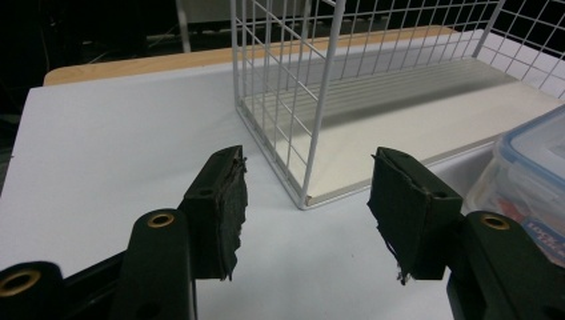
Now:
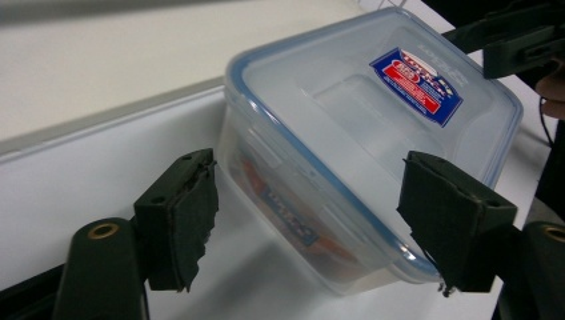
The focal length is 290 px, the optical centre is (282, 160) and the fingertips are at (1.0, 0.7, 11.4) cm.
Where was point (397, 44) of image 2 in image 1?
out of view
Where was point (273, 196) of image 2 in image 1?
[533, 226]
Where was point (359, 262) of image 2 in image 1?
out of view
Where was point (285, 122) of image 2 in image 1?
[552, 171]
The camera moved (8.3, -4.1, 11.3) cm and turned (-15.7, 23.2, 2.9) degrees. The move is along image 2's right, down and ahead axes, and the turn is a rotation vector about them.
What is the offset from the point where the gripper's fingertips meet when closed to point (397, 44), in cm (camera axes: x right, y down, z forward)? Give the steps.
Match in image 1: out of view, so can't triangulate
Depth ≈ 18.3 cm
Right of the camera = (x − centre x) × depth / focal length = (397 − 282) × 18.3 / 290 = 7.3 cm
Down from the camera = (y − centre y) × depth / focal length = (44 − 160) × 18.3 / 290 = -7.3 cm
From the fingertips = (right, down, depth) − fingertips = (7.3, -7.3, 18.3) − (1.0, 0.7, 11.4) = (6.3, -8.0, 6.9) cm
Would the fingertips close on that exact spot? no
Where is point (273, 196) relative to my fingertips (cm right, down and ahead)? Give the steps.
Match in image 1: (533, 226)
Lens distortion: small
With the camera's turn undone = (533, 226) rotated by (15.7, -23.2, -2.9) degrees = (372, 132)
Parallax in x = 372 − 273 = 99 px
Pixels from centre = 372 − 282 = 90 px
Depth = (focal length × move right − pixels from centre × move ahead) / parallax = (290 × 8.3 − 90 × 11.3) / 99 = (2407 − 1017) / 99 = 1390 / 99 = 14.0 cm
Right of the camera = (x − centre x) × depth / focal length = (273 − 282) × 14.0 / 290 = -0.4 cm
Down from the camera = (y − centre y) × depth / focal length = (196 − 160) × 14.0 / 290 = 1.7 cm
From the fingertips = (right, down, depth) − fingertips = (-0.4, 1.7, 14.0) − (1.0, 0.7, 11.4) = (-1.4, 1.0, 2.6) cm
Would the fingertips close on that exact spot? no
